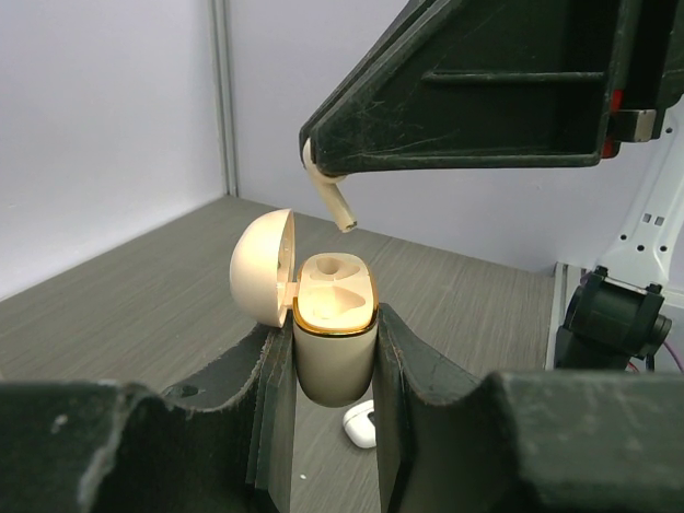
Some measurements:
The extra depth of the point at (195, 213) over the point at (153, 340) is 0.345 m.
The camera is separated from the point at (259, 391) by 0.079 m.
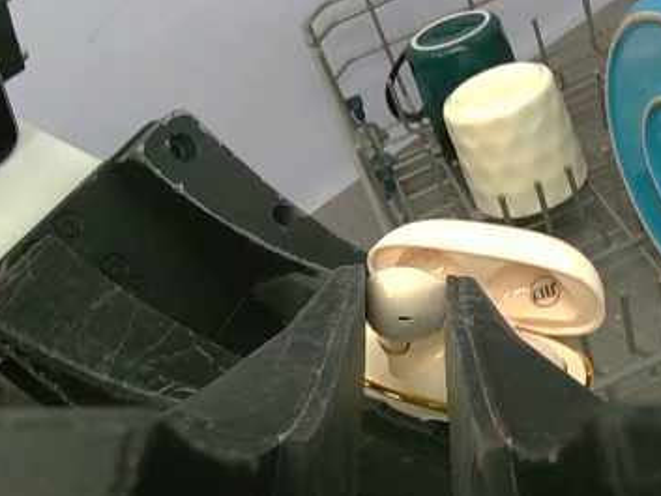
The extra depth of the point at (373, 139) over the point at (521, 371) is 0.545 m.
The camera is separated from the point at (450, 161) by 0.598 m.
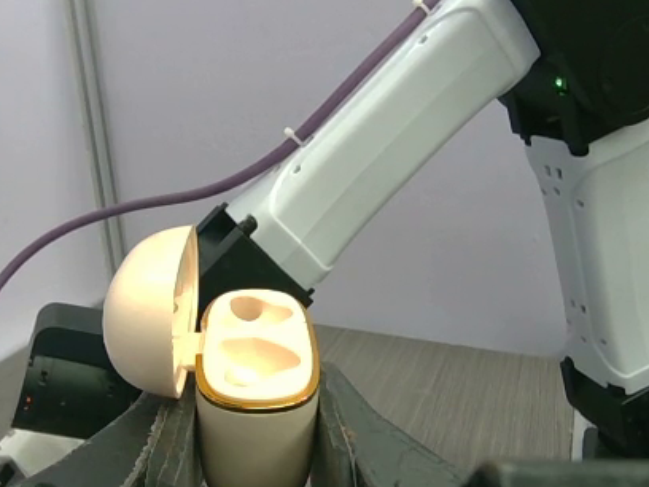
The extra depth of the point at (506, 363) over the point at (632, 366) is 0.330 m.
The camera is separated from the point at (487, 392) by 0.710 m.
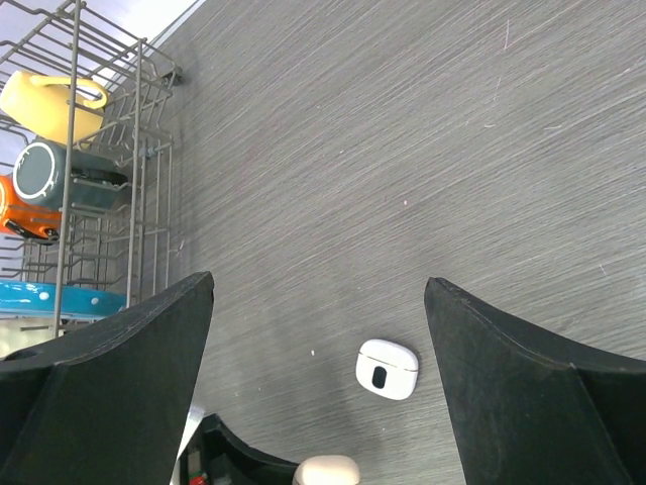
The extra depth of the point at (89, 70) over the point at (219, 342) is 0.116 m.
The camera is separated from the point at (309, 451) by 0.382 m.
